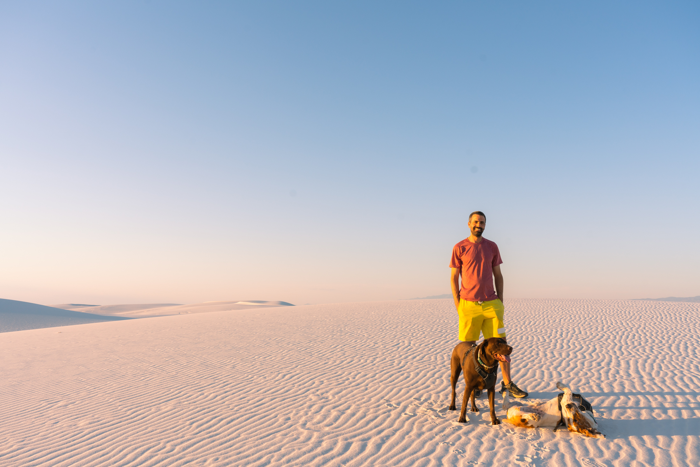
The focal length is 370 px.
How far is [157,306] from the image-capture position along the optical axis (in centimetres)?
7681

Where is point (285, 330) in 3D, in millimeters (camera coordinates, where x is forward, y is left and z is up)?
(14781, 2560, -3842)

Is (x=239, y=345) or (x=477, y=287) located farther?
(x=239, y=345)

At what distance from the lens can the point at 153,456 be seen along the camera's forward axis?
414 cm

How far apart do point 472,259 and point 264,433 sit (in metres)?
3.47

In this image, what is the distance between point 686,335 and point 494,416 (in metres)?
11.2

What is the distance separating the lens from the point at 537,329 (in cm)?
1289

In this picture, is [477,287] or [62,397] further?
[62,397]

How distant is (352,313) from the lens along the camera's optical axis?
67.3 feet

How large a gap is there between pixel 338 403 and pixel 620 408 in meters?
3.86

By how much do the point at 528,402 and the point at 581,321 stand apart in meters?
11.9

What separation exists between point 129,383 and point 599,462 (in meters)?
7.94

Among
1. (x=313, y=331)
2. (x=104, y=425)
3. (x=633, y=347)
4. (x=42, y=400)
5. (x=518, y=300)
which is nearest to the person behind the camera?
(x=104, y=425)

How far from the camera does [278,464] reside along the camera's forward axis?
3801 mm

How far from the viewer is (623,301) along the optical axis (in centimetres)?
2188

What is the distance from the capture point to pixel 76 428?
17.0 ft

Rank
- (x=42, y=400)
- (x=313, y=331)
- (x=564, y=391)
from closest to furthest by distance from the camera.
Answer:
(x=564, y=391)
(x=42, y=400)
(x=313, y=331)

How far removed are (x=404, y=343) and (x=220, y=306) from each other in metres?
40.9

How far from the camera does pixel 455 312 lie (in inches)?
753

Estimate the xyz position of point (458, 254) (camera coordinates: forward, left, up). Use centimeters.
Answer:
(518, -151, -29)

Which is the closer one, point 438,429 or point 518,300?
point 438,429

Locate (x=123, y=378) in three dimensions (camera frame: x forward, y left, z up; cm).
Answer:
(795, 484, -310)

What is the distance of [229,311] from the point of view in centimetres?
2612
